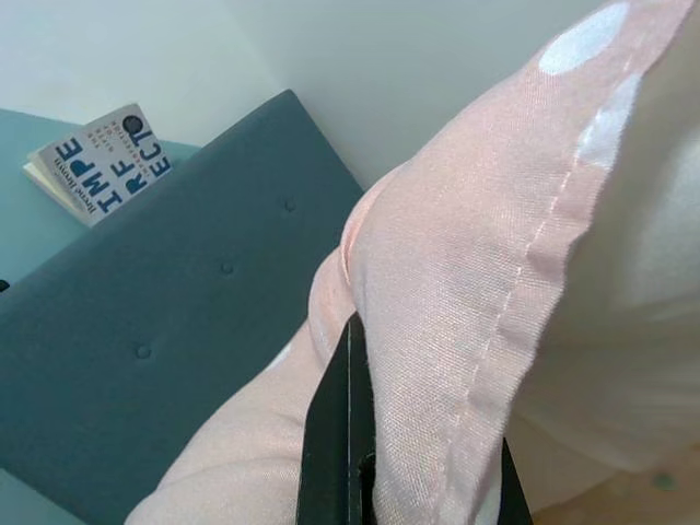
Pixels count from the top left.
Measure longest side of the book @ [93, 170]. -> 19.3 cm
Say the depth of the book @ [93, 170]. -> 70.1 cm
